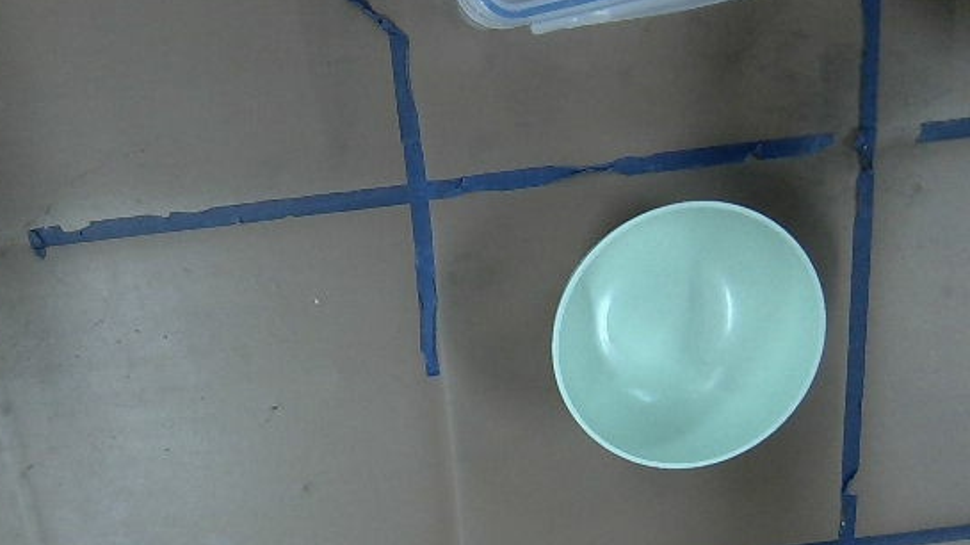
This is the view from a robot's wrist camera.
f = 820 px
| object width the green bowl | 134 mm. |
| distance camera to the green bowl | 456 mm. |
